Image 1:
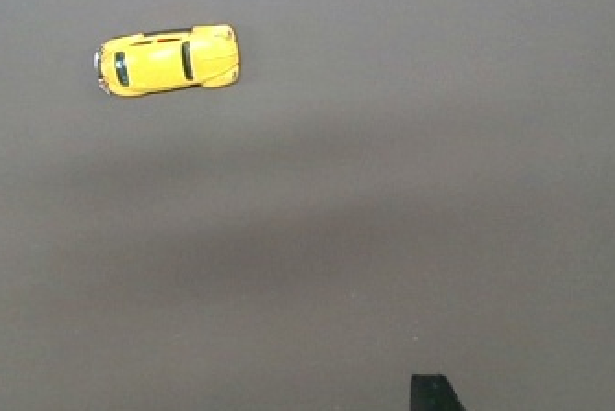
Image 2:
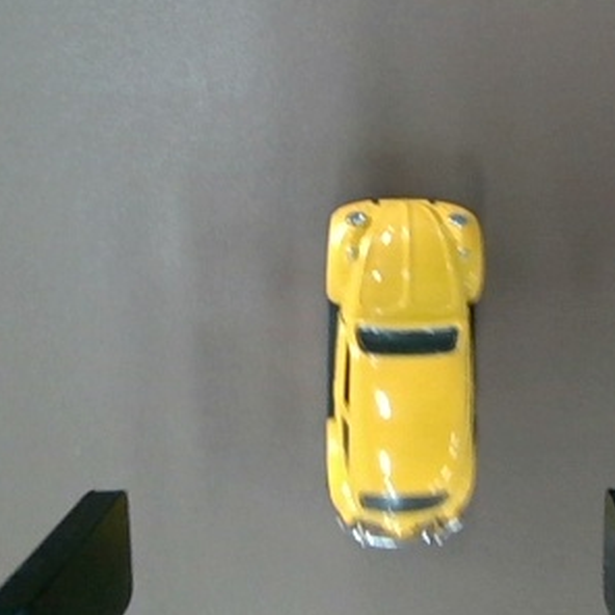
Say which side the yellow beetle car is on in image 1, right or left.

Left.

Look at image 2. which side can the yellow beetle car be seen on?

Right.

